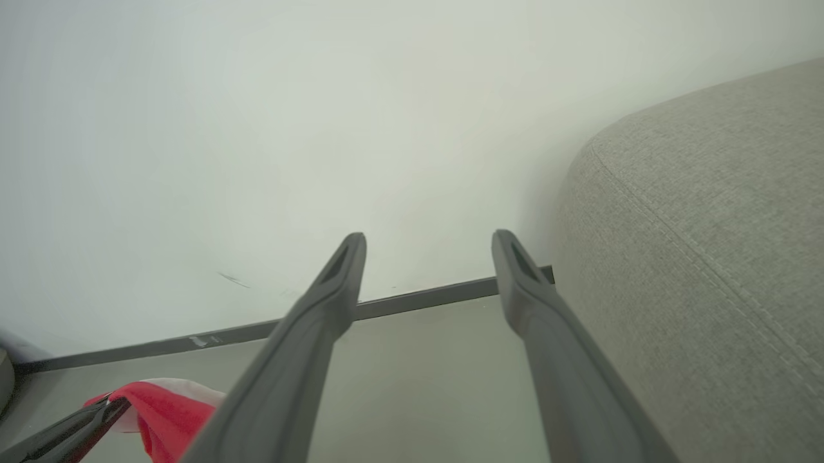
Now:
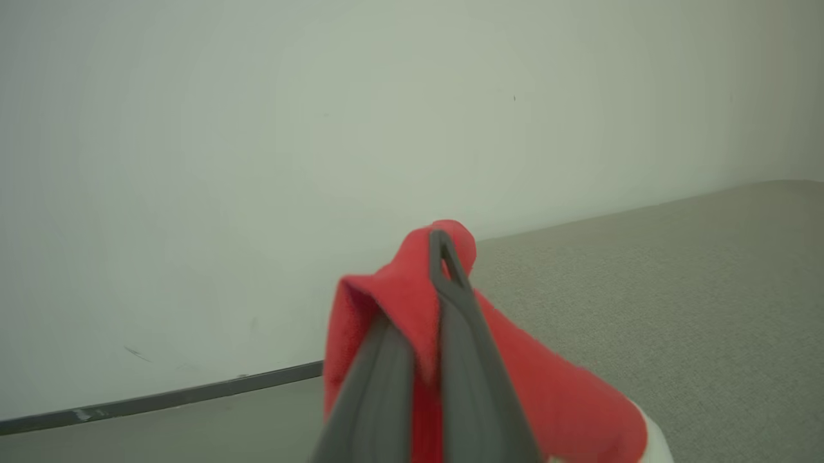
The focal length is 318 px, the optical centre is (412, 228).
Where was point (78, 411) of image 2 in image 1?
[194, 338]
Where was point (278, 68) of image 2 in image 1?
out of view
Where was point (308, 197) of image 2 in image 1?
[419, 26]
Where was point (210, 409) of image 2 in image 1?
hidden
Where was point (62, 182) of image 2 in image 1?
[81, 60]
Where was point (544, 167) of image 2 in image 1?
out of view
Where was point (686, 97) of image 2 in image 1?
out of view
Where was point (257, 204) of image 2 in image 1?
[338, 53]
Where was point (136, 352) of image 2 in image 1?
[233, 279]
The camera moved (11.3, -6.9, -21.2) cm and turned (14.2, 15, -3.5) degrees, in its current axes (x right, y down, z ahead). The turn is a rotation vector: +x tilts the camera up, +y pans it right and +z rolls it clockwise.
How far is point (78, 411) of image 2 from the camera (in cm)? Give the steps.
In image 1: (194, 338)
Lens distortion: too large to triangulate
Depth by eye ≈ 67.4 cm
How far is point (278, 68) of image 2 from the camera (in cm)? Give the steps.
In image 1: out of view, so can't triangulate
Depth by eye ≈ 47.3 cm
